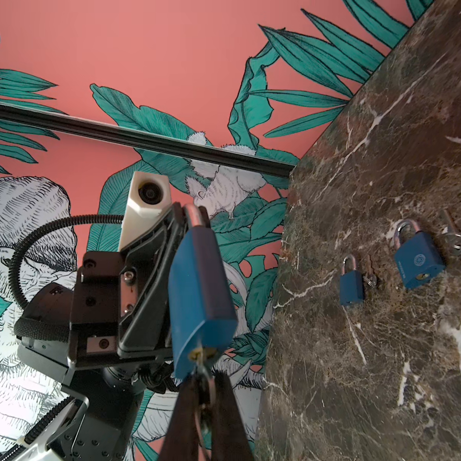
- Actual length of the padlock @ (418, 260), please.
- about 6.4 cm
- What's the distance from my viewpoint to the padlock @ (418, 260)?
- about 22.9 cm
